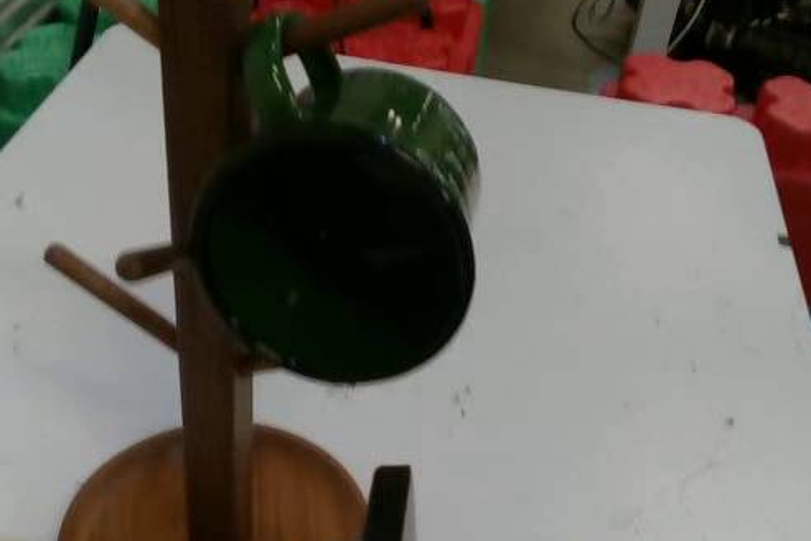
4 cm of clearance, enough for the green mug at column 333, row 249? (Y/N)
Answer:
N.
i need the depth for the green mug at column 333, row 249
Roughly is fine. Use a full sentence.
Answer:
From where the picture was taken, the green mug at column 333, row 249 is about 38 cm away.
